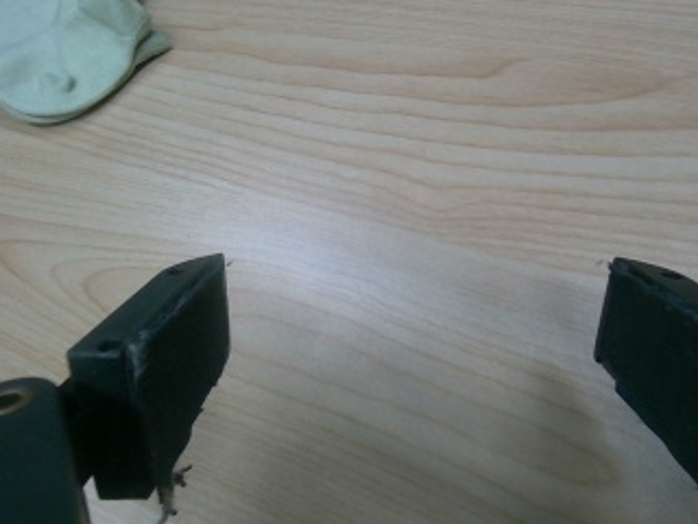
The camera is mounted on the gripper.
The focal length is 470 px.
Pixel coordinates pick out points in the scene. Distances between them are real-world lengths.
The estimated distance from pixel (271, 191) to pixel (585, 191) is 3.9in.
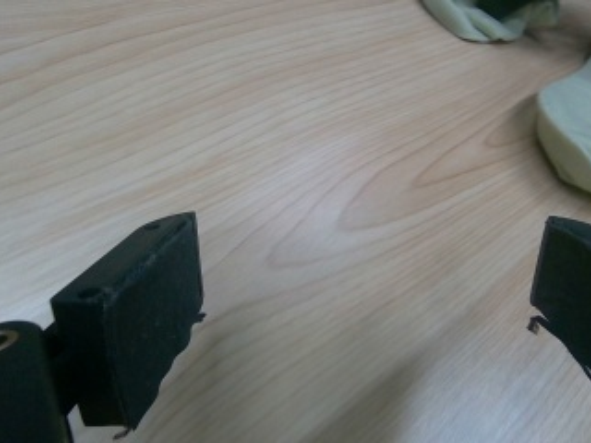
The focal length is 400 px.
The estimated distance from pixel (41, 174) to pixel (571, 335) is 5.9in.
